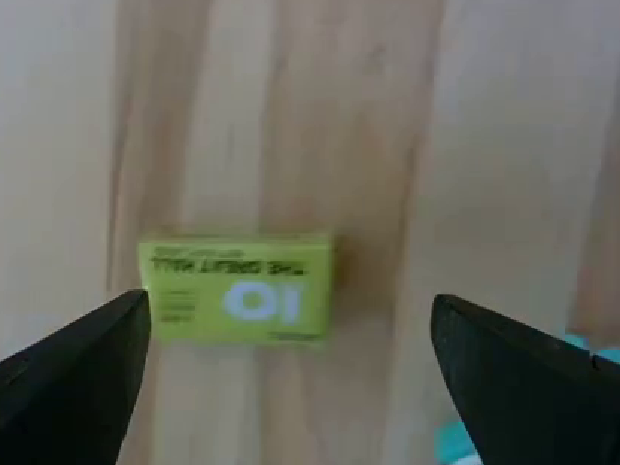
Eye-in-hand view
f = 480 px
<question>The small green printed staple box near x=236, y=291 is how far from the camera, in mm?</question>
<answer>That's 122 mm.</answer>
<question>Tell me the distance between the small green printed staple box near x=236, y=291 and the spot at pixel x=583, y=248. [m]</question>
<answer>Somewhere around 0.091 m.</answer>
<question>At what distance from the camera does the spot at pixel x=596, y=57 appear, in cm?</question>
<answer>Estimated at 12.8 cm.</answer>
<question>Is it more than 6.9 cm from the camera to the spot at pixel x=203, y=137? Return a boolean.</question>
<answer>True</answer>
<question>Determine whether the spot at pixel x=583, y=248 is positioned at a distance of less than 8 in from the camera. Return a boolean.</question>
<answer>True</answer>
